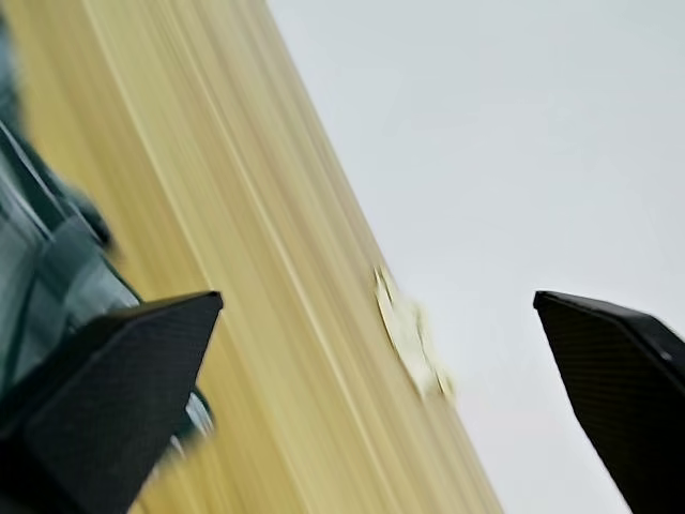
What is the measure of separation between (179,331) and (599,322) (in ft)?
0.303

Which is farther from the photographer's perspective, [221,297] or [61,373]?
[221,297]

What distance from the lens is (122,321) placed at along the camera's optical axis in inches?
2.38

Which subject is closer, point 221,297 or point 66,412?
point 66,412

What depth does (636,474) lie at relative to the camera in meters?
0.061

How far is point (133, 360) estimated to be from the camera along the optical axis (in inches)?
2.37

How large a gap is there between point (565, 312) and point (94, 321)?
10.4 cm

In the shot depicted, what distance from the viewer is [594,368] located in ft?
0.237

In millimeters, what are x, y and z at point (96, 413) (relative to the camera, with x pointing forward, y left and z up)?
(53, 41, -23)

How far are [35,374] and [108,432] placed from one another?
0.015m

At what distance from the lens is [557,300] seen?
0.087 metres

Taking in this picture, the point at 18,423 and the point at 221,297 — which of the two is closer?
the point at 18,423

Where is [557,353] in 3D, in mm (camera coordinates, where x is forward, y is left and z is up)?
(88, -56, -22)

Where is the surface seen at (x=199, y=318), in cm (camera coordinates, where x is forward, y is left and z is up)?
(8.4, 3.9, -1.1)

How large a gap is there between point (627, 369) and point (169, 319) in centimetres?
9.3

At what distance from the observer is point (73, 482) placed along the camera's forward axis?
49 mm

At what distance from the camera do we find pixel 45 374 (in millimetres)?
51

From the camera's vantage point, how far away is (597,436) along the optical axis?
0.238 feet

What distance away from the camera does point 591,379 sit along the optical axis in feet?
0.241

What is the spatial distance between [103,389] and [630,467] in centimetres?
9.8
